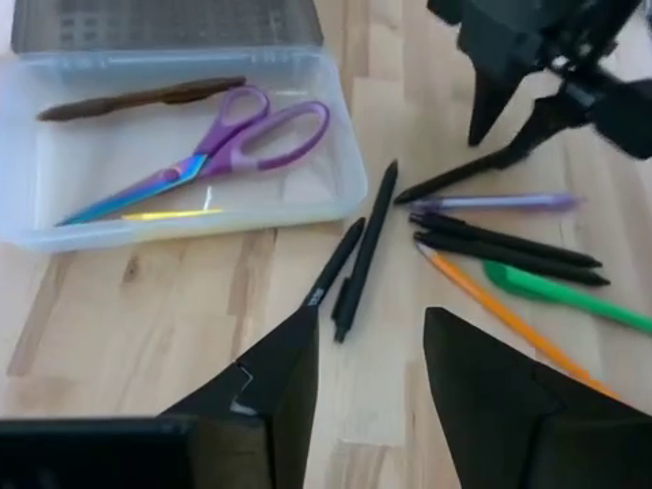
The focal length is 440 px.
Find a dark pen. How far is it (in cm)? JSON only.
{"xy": [439, 223], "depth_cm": 30.1}
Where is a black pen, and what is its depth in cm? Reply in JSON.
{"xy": [353, 284], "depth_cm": 27.2}
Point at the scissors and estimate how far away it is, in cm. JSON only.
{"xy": [218, 158], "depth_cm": 28.9}
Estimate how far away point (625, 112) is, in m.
0.235
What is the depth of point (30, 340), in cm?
23.7
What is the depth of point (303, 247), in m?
0.286
